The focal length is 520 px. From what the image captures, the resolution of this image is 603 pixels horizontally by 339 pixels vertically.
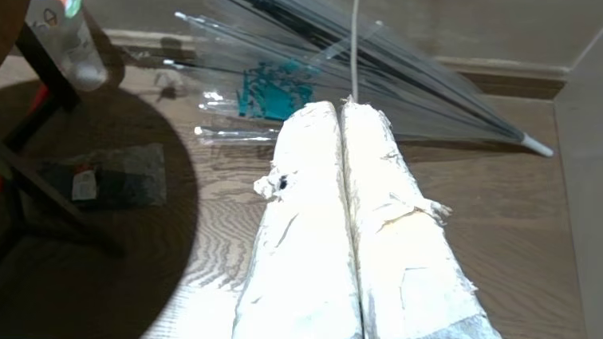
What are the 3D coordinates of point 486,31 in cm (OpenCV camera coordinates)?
(28.0, -20.9, 77.3)

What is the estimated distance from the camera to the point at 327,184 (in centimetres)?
9.5

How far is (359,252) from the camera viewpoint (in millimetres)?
88

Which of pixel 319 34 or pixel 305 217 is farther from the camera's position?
pixel 319 34

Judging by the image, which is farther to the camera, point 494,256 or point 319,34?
point 494,256

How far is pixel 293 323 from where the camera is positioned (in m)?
0.07

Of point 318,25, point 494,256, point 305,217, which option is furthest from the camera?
point 494,256

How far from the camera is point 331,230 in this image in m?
0.09

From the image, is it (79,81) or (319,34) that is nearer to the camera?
(319,34)

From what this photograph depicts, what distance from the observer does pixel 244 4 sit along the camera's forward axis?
651mm

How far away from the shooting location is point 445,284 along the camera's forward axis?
8.0cm

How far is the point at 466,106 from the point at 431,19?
0.14m

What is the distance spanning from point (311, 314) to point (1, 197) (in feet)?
2.83

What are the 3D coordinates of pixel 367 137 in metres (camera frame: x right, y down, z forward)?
(0.014, -0.007, 0.108)

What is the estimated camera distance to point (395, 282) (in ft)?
0.26

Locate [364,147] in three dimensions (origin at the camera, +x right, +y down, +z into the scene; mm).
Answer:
(13, -5, 105)

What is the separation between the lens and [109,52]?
2.863 feet

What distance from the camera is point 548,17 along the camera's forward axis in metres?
0.74

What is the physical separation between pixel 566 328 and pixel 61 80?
0.85 meters

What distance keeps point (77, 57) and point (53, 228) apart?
0.912ft

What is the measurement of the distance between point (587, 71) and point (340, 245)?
2.752 feet

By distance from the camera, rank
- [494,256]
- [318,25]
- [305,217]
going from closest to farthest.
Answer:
1. [305,217]
2. [318,25]
3. [494,256]

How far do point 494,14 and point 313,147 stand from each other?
727 mm
